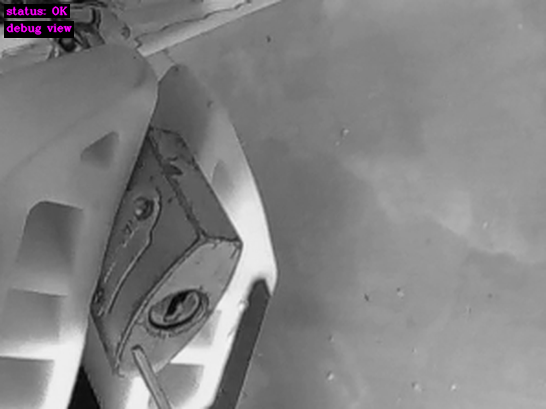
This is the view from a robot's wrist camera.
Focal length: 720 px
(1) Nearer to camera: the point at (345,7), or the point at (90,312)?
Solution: The point at (90,312) is closest.
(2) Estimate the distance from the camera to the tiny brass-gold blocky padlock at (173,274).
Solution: About 10 cm.
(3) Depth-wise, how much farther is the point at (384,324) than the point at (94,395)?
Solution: Approximately 2 cm.
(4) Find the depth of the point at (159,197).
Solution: 10 cm, roughly.
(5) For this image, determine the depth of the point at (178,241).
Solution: About 10 cm from the camera.
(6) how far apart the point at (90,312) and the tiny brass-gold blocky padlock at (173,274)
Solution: Roughly 2 cm in a straight line.
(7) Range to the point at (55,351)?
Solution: The camera is 11 cm from the point at (55,351).
